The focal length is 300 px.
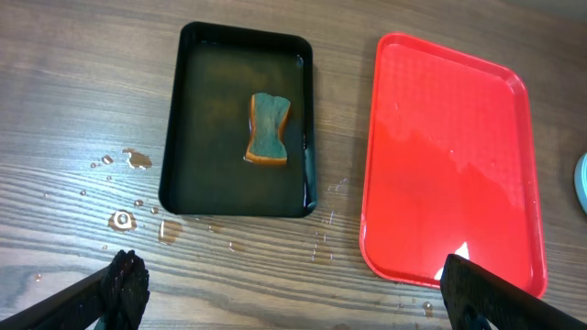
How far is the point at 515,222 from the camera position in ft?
1.53

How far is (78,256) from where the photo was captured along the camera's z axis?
331 mm

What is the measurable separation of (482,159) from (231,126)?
16.07 inches

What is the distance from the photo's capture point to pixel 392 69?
501mm

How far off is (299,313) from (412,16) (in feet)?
1.77

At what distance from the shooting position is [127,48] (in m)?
0.41

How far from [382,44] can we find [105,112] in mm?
430

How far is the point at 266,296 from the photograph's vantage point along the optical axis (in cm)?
36.0

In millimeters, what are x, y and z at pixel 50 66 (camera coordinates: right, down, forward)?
(-317, -130, 384)

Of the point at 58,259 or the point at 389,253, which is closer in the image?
the point at 58,259

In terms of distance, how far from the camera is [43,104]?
369mm

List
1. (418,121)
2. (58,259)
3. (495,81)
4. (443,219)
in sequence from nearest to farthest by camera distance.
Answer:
1. (58,259)
2. (443,219)
3. (418,121)
4. (495,81)

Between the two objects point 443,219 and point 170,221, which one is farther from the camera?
point 443,219

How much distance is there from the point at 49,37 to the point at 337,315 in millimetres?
525

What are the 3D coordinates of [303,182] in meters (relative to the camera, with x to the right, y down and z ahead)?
(0.012, 0.023, 0.408)

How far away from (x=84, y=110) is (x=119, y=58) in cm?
8.7

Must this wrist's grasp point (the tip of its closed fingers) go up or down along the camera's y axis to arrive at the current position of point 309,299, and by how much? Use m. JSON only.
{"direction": "down", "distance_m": 0.132}

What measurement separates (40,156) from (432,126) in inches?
21.57

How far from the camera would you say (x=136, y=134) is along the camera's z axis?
0.38 metres

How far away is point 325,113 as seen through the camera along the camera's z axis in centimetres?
45.1

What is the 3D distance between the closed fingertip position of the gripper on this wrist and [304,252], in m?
0.30

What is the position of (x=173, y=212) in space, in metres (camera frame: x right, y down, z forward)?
(-0.146, 0.056, 0.359)

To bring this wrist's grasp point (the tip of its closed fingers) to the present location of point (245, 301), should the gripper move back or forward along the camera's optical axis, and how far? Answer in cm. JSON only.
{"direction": "forward", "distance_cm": 25.8}

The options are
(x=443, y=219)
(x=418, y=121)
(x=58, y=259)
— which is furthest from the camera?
(x=418, y=121)

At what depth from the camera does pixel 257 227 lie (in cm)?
38.1

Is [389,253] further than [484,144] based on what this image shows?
No

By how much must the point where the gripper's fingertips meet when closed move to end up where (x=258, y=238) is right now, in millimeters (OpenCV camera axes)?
(-45, 59, 282)
